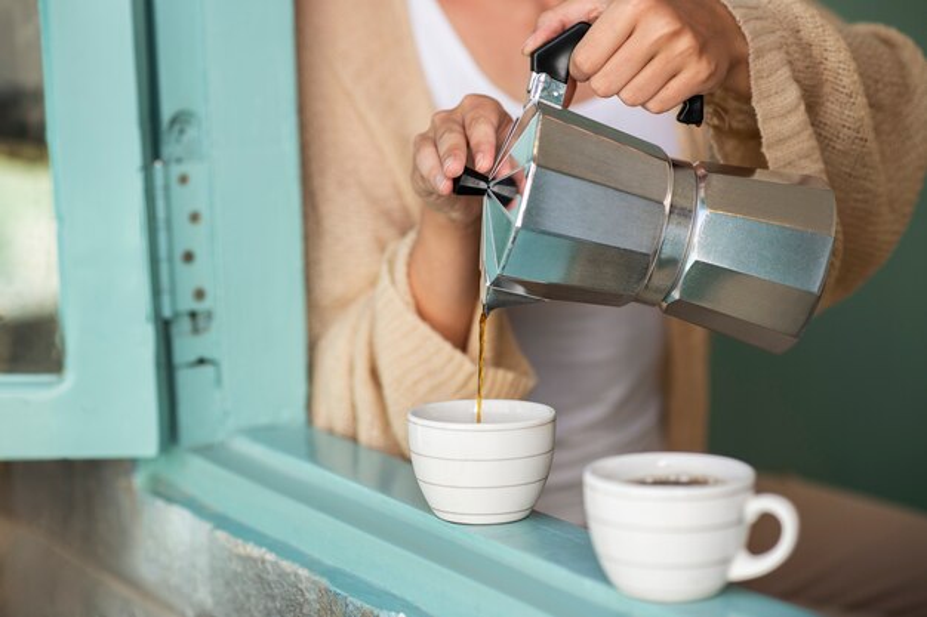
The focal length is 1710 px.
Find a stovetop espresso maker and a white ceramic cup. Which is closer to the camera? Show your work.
Stovetop espresso maker: at (647, 222), depth ≈ 87.1 cm
White ceramic cup: at (680, 524), depth ≈ 79.1 cm
Comparison: 79.1 < 87.1
Closer to the camera: white ceramic cup
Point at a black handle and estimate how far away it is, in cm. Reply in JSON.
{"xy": [561, 68], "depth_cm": 90.8}
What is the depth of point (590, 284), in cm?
88.1
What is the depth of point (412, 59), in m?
1.284
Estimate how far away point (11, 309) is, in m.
1.188
